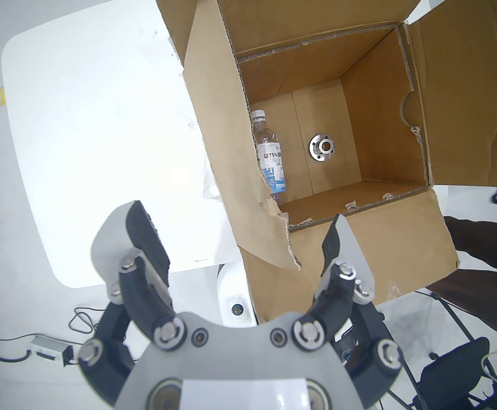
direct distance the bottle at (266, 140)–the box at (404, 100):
21.6 cm
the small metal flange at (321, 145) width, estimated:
5.7 cm
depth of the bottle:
33.1 cm
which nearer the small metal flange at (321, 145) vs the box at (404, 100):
the box
